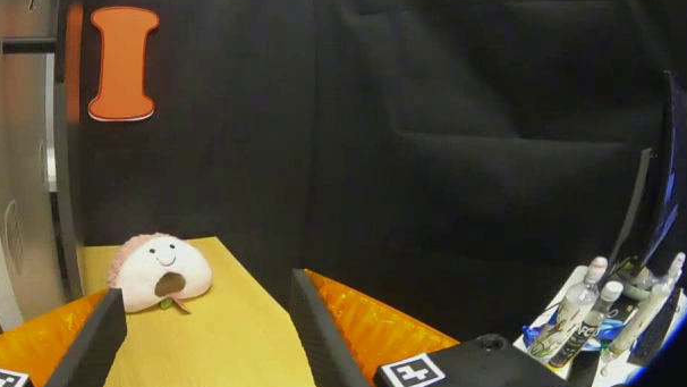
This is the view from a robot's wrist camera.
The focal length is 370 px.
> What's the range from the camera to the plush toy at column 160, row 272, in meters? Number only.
0.591
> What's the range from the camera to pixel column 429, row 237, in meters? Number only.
0.970
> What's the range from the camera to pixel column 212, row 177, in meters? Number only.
0.893
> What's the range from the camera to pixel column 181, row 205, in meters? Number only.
0.864
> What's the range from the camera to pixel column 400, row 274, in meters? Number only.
1.025
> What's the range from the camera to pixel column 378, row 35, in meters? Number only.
0.910
